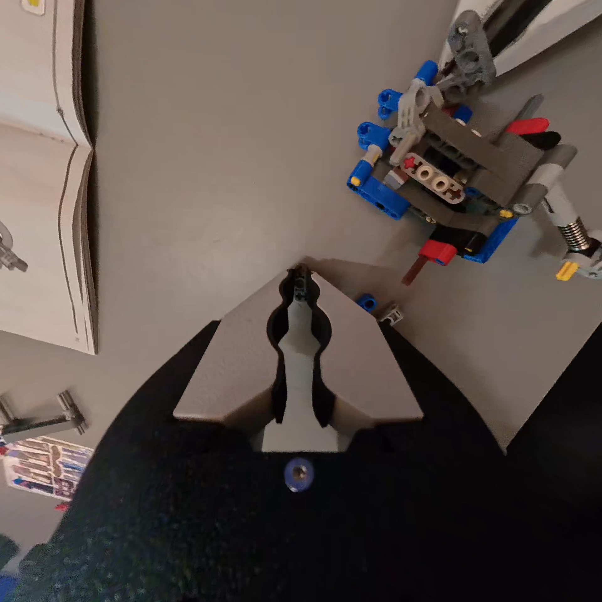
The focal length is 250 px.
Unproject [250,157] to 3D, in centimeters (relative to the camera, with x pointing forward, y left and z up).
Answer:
(13.6, 2.7, 7.7)

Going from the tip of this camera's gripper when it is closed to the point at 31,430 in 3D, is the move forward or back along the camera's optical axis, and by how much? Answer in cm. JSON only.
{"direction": "forward", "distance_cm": 4.3}

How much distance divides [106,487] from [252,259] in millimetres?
121

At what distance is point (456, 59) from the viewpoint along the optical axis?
8.3 centimetres

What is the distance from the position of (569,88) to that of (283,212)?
0.476 ft

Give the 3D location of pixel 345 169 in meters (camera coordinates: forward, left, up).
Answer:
(0.135, -0.024, 0.070)

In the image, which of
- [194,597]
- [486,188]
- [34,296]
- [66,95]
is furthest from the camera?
[34,296]

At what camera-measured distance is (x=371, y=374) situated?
0.076 metres

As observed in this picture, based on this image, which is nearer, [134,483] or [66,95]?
[134,483]

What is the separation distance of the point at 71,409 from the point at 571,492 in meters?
0.355

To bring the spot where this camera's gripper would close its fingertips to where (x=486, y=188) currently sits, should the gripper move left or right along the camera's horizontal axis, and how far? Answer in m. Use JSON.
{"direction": "right", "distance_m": 0.071}

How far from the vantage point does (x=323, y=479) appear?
1.94 inches

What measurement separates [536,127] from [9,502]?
0.496 metres

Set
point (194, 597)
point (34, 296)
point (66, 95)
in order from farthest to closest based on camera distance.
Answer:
point (34, 296), point (66, 95), point (194, 597)

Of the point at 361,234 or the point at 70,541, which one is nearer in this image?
the point at 70,541

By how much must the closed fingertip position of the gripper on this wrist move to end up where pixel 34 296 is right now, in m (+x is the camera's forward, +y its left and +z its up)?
(0.011, 0.173, -0.011)

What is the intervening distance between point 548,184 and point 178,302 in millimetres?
190

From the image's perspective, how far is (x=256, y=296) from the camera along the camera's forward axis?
111mm

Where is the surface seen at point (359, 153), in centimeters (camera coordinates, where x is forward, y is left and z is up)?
(13.2, -3.0, 7.7)

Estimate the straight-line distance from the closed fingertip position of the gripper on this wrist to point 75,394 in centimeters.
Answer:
20.3

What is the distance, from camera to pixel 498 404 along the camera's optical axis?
0.575ft

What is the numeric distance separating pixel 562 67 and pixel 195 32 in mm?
170

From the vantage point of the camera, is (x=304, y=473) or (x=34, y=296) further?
(x=34, y=296)

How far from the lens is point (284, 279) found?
12.2cm

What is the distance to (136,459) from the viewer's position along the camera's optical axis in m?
0.056

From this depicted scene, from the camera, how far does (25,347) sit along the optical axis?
0.614 ft

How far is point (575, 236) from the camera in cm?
10.3
